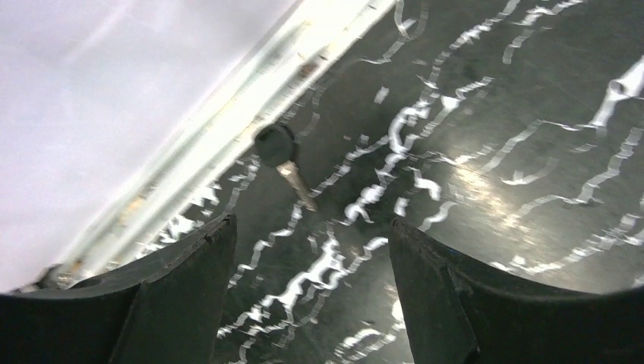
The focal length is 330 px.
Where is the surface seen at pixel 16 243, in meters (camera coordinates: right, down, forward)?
(-0.225, 0.043, 0.243)

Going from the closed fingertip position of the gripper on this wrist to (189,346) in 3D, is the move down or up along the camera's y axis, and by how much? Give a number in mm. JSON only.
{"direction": "down", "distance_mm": 30}

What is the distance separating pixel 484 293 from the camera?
0.067m

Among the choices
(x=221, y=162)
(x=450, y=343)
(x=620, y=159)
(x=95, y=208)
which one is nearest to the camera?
(x=450, y=343)

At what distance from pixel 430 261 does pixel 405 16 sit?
154mm

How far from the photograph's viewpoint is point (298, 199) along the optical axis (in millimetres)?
221

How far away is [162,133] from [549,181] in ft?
0.888

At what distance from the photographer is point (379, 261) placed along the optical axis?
211mm

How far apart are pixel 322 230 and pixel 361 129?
0.071 metres

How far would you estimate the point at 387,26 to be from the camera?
7.59 inches

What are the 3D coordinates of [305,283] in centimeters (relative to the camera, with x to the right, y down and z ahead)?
(-0.7, 6.8, 22.7)

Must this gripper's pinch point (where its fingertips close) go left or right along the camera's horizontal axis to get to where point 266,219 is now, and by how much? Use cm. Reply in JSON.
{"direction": "left", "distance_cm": 3.2}

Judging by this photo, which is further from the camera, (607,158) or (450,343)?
(607,158)

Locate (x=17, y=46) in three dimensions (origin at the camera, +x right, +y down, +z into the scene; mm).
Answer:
(-123, -57, 133)

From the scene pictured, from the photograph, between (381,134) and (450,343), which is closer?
(450,343)

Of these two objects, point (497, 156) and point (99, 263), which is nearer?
point (497, 156)

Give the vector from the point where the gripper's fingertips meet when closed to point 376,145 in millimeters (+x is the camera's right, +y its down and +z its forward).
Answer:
(40, -42, 53)

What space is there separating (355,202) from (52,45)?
0.173 m

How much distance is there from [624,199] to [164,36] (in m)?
0.267

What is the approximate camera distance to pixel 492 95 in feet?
0.597

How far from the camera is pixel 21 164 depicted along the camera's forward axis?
0.610ft

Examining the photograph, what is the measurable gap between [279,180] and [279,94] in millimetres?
63

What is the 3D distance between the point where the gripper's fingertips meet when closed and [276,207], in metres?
0.081

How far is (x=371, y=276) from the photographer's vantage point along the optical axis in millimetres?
214

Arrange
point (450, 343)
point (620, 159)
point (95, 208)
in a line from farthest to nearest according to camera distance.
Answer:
point (95, 208) > point (620, 159) > point (450, 343)

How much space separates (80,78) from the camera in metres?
0.169

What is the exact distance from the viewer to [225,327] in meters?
0.251
